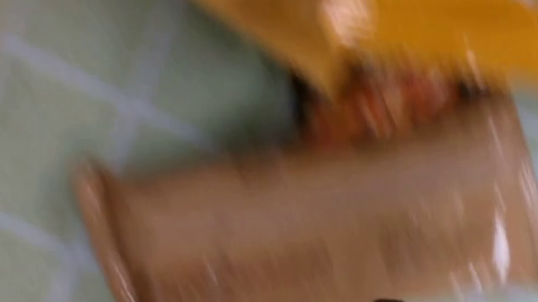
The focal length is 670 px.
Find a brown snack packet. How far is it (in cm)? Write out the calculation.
Location: (317, 234)
Opposite edges: (101, 266), (536, 186)
Apparent size = sqrt((536 - 101)**2 + (266 - 186)**2) = 442 px
Physical size ~ 12.9 cm
Distance from the camera = focal length * physical size / apparent size = 670 * 12.9 / 442 = 19.6 cm
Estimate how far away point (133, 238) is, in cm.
19.3
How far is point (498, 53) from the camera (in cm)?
14.8
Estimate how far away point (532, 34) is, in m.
0.148
